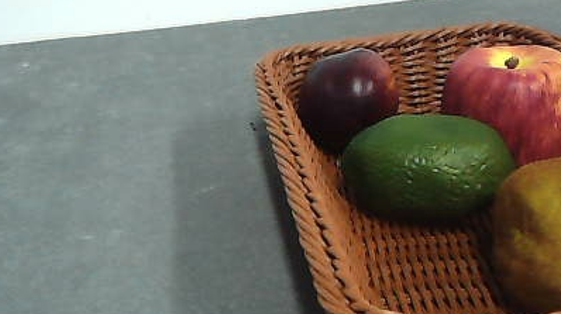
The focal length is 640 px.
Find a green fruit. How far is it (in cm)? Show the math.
Pixel: (427, 166)
Edge pixels: (427, 114), (427, 220)
Size in pixels = 220 − 114 = 106 px
True size ≈ 5.4 cm
Depth = focal length × true size ÷ size in pixels = 640 × 5.4 ÷ 106 = 32.6 cm
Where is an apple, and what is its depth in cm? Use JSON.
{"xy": [518, 89], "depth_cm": 32.9}
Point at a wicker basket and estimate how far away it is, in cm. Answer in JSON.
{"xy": [409, 290], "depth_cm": 29.4}
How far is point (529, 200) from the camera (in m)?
0.263
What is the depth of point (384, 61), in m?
0.394
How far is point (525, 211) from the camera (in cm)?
26.2
